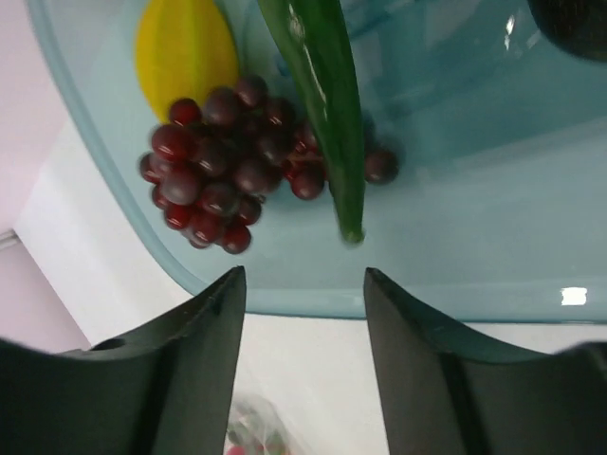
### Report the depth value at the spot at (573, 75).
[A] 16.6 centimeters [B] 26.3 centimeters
A

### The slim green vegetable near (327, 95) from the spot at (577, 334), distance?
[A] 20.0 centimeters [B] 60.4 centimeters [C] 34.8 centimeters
A

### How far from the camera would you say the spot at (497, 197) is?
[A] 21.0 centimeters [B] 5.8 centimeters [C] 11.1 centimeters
A

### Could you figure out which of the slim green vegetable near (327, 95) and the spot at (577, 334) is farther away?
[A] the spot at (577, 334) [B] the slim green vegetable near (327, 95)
A

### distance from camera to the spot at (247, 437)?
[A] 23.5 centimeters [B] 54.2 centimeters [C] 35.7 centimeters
B

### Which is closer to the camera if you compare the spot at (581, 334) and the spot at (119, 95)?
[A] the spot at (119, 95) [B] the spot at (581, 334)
B

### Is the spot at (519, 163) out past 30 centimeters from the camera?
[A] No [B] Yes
A

